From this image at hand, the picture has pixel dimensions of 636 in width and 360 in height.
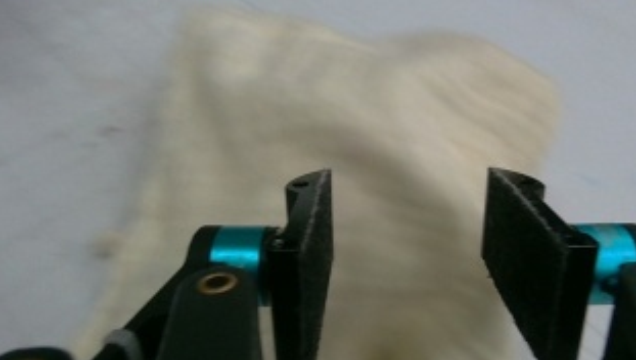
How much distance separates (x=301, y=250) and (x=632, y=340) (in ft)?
0.17

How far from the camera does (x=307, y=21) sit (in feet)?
0.82

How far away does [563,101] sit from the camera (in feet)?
0.72

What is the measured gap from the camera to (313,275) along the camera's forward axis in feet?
0.28

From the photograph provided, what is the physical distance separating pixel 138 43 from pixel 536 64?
0.693ft

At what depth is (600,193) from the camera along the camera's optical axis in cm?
18.3

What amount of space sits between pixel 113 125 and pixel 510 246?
0.17 m

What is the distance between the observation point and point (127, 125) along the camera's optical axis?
20.1 centimetres

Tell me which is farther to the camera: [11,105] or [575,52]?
[575,52]

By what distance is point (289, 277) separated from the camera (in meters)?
0.07

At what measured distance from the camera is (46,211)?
174mm

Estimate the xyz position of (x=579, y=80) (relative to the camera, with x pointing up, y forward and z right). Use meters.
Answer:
(0.054, 0.229, 0.143)

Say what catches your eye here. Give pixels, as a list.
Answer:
- cloth (371, 129)

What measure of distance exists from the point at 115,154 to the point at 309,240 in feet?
0.45

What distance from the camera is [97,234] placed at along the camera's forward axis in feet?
0.55

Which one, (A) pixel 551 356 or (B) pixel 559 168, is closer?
(A) pixel 551 356

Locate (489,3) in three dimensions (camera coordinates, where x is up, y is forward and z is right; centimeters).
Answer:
(11.2, 27.2, 10.9)

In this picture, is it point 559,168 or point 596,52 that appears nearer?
point 559,168
